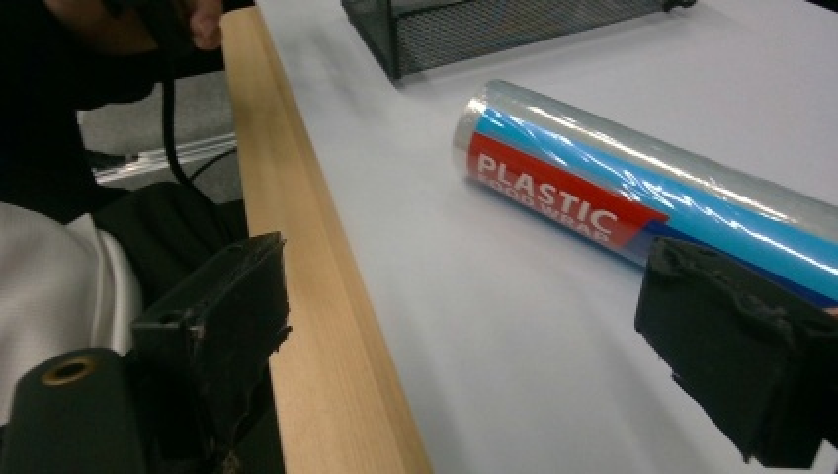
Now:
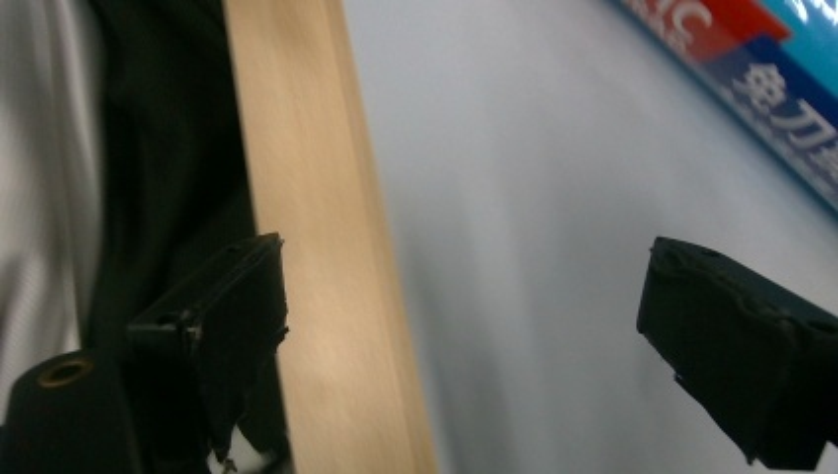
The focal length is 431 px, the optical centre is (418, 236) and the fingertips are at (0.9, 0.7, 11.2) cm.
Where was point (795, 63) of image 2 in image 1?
[681, 232]
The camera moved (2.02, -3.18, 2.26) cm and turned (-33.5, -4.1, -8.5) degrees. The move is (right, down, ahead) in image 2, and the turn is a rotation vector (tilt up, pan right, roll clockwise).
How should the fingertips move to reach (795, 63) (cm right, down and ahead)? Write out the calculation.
Same point in image 1: (681, 232)
Lens distortion: small
Corrected for the turn = (681, 232) rotated by (33.5, 4.1, 8.5) degrees = (797, -5)
Shift in y = -5 - 63 = -68 px
Pixels from centre = -5 - 236 = -241 px
Depth = (focal length * move down - pixels from centre * move ahead) / shift = (431 * (-3.18) - (-241) * 2.26) / (-68) = (-1370.58 - (-544.66)) / (-68) = -825.92 / (-68) = 12.1 cm
Right of the camera = (x - centre x) * depth / focal length = (795 - 418) * 12.1 / 431 = 10.6 cm
Down from the camera = (y - centre y) * depth / focal length = (63 - 236) * 12.1 / 431 = -4.9 cm
Offset = (right, down, depth) - fingertips = (10.6, -4.9, 12.1) - (0.9, 0.7, 11.2) = (9.7, -5.6, 0.9) cm
Would closing now pinch that exact spot? no
